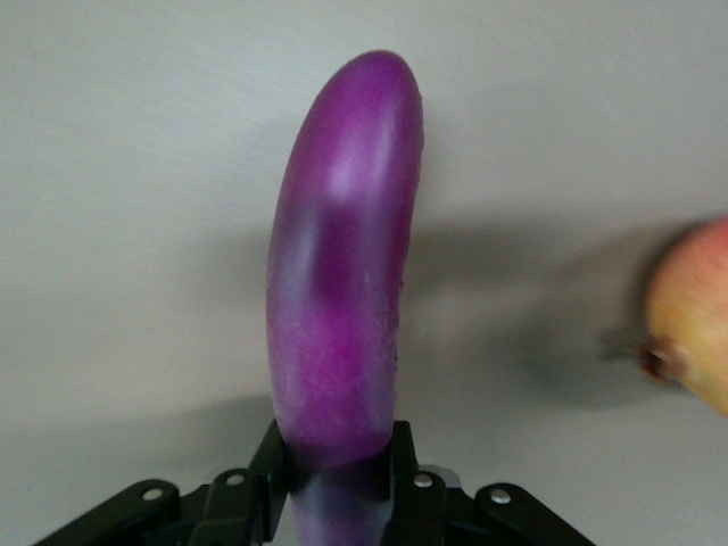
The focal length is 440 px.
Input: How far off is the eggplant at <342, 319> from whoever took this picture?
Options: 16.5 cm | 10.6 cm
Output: 10.6 cm
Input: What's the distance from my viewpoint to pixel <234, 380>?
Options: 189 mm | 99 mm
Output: 189 mm
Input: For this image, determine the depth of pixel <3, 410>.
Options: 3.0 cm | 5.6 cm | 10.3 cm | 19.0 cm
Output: 19.0 cm
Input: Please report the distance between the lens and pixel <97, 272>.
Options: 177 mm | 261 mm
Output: 177 mm
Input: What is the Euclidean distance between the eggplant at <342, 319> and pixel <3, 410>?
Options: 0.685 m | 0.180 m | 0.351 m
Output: 0.180 m
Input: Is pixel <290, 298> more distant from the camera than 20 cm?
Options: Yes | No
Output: No
